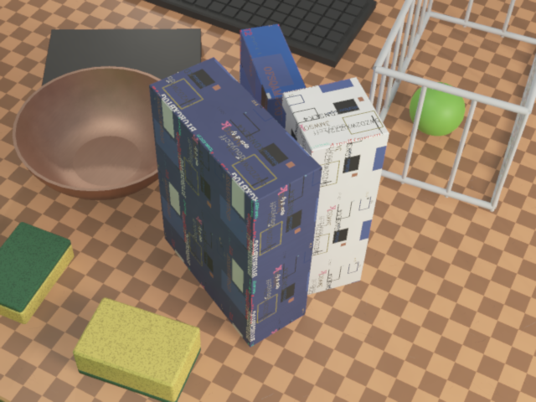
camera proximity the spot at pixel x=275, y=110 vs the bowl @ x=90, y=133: The spot at pixel x=275, y=110.
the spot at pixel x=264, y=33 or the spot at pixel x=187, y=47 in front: The spot at pixel x=264, y=33.
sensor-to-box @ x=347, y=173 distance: 28 inches.
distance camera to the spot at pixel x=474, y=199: 36 inches.
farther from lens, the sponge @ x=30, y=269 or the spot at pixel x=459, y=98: The spot at pixel x=459, y=98.
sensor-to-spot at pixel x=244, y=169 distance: 26 inches.
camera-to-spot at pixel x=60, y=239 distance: 33 inches.
